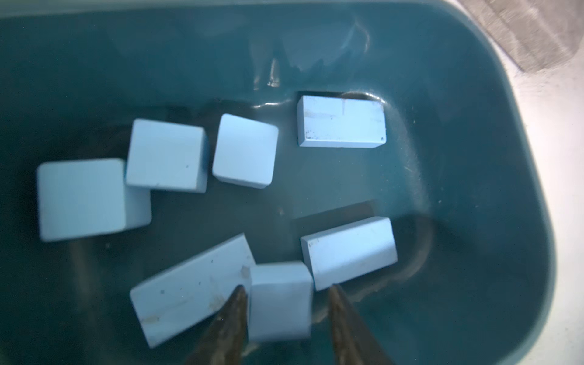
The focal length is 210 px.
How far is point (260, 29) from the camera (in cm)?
9.4
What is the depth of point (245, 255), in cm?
11.5
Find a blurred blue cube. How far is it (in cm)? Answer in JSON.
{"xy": [279, 300], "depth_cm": 9.6}
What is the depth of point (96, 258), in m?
0.110
